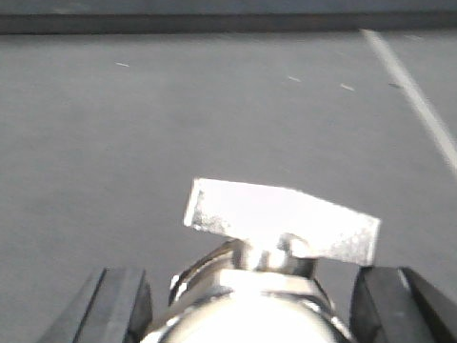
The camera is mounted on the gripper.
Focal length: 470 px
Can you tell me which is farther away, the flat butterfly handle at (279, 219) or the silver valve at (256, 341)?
flat butterfly handle
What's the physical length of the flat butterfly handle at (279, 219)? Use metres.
0.04
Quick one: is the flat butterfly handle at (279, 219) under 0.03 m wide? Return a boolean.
True
